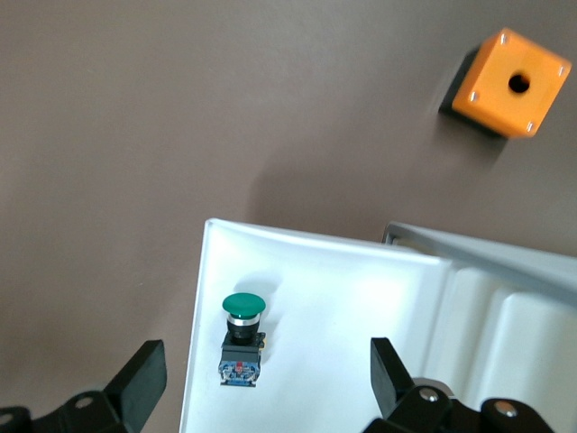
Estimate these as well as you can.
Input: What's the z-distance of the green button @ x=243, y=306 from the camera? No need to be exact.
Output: 30 centimeters.
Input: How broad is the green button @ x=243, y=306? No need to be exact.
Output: 4 centimeters.
